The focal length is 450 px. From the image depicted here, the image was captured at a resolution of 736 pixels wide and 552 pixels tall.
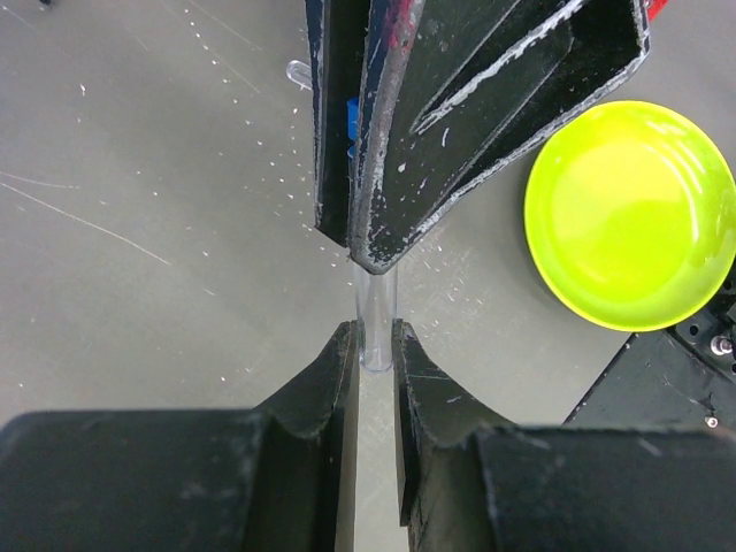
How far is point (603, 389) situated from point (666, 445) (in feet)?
1.02

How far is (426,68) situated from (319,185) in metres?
0.04

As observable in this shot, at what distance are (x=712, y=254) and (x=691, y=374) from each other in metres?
0.08

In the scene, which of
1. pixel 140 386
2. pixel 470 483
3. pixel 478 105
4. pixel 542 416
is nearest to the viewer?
pixel 470 483

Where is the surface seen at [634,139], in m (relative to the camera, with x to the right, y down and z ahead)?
(0.178, -0.093, 0.304)

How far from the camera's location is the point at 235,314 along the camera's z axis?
0.28 m

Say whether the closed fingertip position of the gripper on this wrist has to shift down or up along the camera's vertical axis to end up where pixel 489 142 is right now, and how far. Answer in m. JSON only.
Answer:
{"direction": "up", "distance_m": 0.052}

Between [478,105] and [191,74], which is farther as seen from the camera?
[191,74]

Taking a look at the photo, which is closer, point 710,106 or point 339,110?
point 339,110

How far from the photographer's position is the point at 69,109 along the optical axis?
0.894 ft

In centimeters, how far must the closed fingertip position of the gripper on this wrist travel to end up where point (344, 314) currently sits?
14.0

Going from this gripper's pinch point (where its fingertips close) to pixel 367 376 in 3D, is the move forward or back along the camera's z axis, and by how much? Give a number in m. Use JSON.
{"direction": "forward", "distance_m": 0.139}

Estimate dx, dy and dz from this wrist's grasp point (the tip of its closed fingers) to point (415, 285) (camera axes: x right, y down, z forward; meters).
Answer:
(0.026, -0.013, 0.143)

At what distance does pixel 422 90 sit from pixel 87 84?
0.27 meters

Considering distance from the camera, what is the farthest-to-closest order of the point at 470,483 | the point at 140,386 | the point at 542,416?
the point at 542,416
the point at 140,386
the point at 470,483

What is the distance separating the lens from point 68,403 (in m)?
0.27

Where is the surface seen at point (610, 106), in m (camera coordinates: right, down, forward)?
(0.154, -0.111, 0.290)

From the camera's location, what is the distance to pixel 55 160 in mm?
271

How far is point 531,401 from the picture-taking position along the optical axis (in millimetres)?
299

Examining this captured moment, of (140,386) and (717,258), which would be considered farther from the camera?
(717,258)

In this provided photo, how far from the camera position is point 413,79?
87 millimetres

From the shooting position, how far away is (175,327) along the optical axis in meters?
0.28

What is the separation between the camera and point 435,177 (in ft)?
0.34

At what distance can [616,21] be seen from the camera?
0.310 ft

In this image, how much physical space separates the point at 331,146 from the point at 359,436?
22.1 centimetres

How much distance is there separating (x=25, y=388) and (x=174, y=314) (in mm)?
96

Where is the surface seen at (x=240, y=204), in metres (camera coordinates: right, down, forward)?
(-0.084, -0.046, 0.282)
